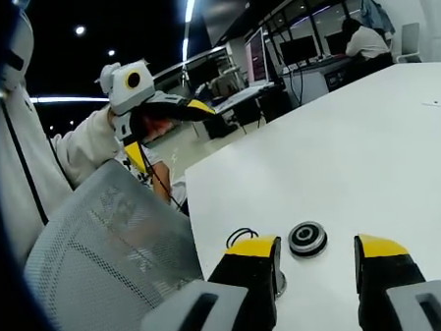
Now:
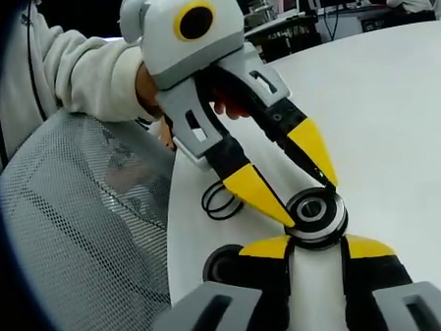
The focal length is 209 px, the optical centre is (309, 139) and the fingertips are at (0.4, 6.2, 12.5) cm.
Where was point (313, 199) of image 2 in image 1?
[305, 228]
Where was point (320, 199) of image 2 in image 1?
[309, 228]
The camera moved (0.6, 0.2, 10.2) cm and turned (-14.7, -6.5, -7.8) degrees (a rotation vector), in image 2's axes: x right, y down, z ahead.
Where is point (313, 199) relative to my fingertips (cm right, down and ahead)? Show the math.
Match in image 1: (305, 228)
Lens distortion: too large to triangulate
Depth: about 13.3 cm
Right of the camera = (x - centre x) * depth / focal length = (313 - 309) * 13.3 / 209 = 0.3 cm
Down from the camera = (y - centre y) * depth / focal length = (199 - 139) * 13.3 / 209 = 3.8 cm
From the fingertips = (right, down, depth) - fingertips = (0.3, 3.8, 13.3) - (0.4, 6.2, 12.5) = (-0.1, -2.4, 0.8) cm
Is that point where the fingertips would close? no
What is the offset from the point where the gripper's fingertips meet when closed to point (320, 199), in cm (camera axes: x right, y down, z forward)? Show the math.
Match in image 1: (309, 228)
Lens distortion: too large to triangulate
Depth: about 13.2 cm
Right of the camera = (x - centre x) * depth / focal length = (320 - 309) * 13.2 / 209 = 0.7 cm
Down from the camera = (y - centre y) * depth / focal length = (199 - 139) * 13.2 / 209 = 3.8 cm
From the fingertips = (right, down, depth) - fingertips = (0.7, 3.8, 13.2) - (0.4, 6.2, 12.5) = (0.3, -2.4, 0.7) cm
Is that point where the fingertips would close? no
